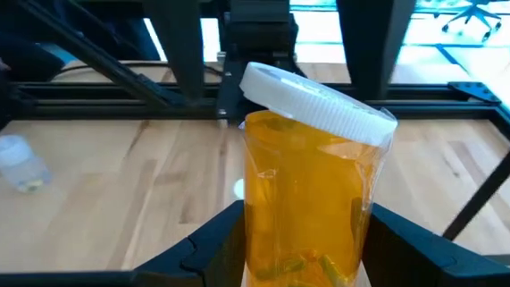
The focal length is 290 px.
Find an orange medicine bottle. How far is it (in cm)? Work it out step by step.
Position in the image: (307, 215)
Endpoints: (245, 192), (372, 192)
Span in the image = 372 - 245 = 127 px
Physical span ≈ 3.8 cm
Depth = focal length · physical span / span in the image = 290 · 3.8 / 127 = 8.7 cm
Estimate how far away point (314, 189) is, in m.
0.079
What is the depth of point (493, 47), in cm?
283.9
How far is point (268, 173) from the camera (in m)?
0.082
